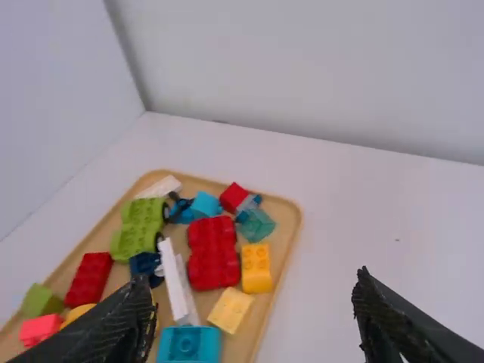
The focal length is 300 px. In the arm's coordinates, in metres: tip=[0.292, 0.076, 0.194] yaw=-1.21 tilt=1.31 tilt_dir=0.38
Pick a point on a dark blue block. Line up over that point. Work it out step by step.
Dark blue block: at (144, 266)
Where the gripper would land: below the picture
Gap right in the picture ~ -0.133 m
Gap up in the picture ~ 0.142 m
Picture right, in the arm's axes = (cos(yaw), sin(yaw)) = (cos(-1.21), sin(-1.21)) = (0.353, -0.936)
Picture up, in the arm's axes = (-sin(yaw), cos(yaw)) = (0.936, 0.353)
Move = gap right * picture right + gap up * picture up = -0.133 * (0.353, -0.936) + 0.142 * (0.936, 0.353) = (0.086, 0.175) m
Target = tip + move = (0.292, 0.076) + (0.086, 0.175) = (0.378, 0.251) m
Length of the move = sqrt(0.086**2 + 0.175**2) = 0.195 m
Lined up already (within 0.02 m)? 0.195 >= 0.02, so no
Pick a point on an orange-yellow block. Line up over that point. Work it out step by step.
Orange-yellow block: at (257, 266)
Where the gripper would land: below the picture
Gap right in the picture ~ -0.005 m
Gap up in the picture ~ 0.144 m
Picture right, in the arm's axes = (cos(yaw), sin(yaw)) = (cos(-1.21), sin(-1.21)) = (0.353, -0.936)
Picture up, in the arm's axes = (-sin(yaw), cos(yaw)) = (0.936, 0.353)
Move = gap right * picture right + gap up * picture up = -0.005 * (0.353, -0.936) + 0.144 * (0.936, 0.353) = (0.133, 0.056) m
Target = tip + move = (0.292, 0.076) + (0.133, 0.056) = (0.425, 0.132) m
Length of the move = sqrt(0.133**2 + 0.056**2) = 0.144 m
Lined up already (within 0.02 m)? 0.144 >= 0.02, so no
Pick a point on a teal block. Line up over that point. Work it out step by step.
Teal block: at (189, 345)
Where the gripper would land: below the picture
Gap right in the picture ~ -0.073 m
Gap up in the picture ~ 0.062 m
Picture right, in the arm's axes = (cos(yaw), sin(yaw)) = (cos(-1.21), sin(-1.21)) = (0.353, -0.936)
Picture up, in the arm's axes = (-sin(yaw), cos(yaw)) = (0.936, 0.353)
Move = gap right * picture right + gap up * picture up = -0.073 * (0.353, -0.936) + 0.062 * (0.936, 0.353) = (0.032, 0.090) m
Target = tip + move = (0.292, 0.076) + (0.032, 0.090) = (0.324, 0.166) m
Length of the move = sqrt(0.032**2 + 0.090**2) = 0.096 m
Lined up already (within 0.02 m)? 0.096 >= 0.02, so no
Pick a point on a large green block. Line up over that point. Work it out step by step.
Large green block: at (141, 228)
Where the gripper would land: below the picture
Gap right in the picture ~ -0.155 m
Gap up in the picture ~ 0.204 m
Picture right, in the arm's axes = (cos(yaw), sin(yaw)) = (cos(-1.21), sin(-1.21)) = (0.353, -0.936)
Picture up, in the arm's axes = (-sin(yaw), cos(yaw)) = (0.936, 0.353)
Move = gap right * picture right + gap up * picture up = -0.155 * (0.353, -0.936) + 0.204 * (0.936, 0.353) = (0.136, 0.217) m
Target = tip + move = (0.292, 0.076) + (0.136, 0.217) = (0.428, 0.293) m
Length of the move = sqrt(0.136**2 + 0.217**2) = 0.256 m
Lined up already (within 0.02 m)? 0.256 >= 0.02, so no
